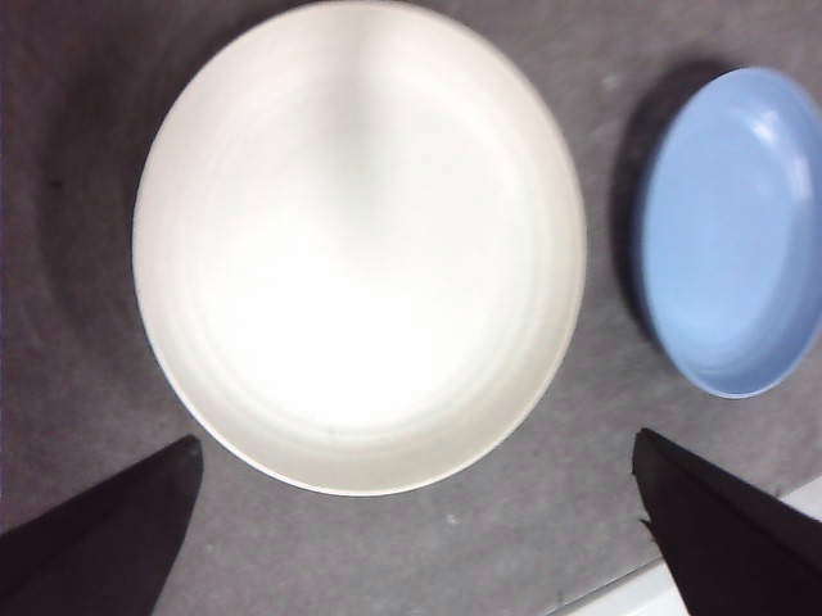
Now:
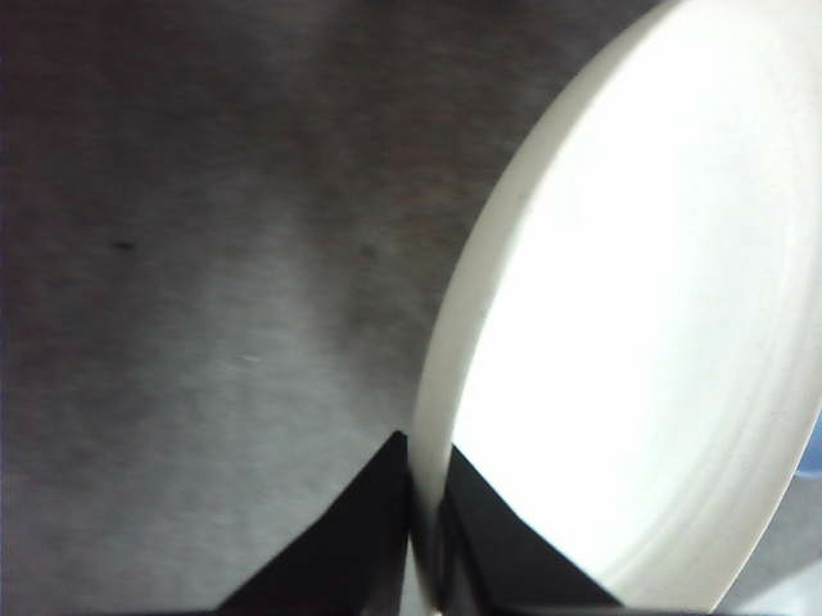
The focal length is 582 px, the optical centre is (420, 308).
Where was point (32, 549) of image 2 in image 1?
out of view
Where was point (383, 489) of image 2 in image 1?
on the gripper
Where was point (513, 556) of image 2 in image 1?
on the gripper
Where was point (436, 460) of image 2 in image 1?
moved
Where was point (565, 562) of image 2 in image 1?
on the gripper
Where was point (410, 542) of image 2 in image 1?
on the gripper
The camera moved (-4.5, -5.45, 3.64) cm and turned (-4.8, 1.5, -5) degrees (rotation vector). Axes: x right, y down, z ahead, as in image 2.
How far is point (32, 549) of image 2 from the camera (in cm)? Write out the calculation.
In image 1: out of view, so can't triangulate
Estimated depth ≈ 16.4 cm
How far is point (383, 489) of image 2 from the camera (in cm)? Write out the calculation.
In image 1: it moves with the camera, so can't triangulate
Estimated depth ≈ 9.5 cm
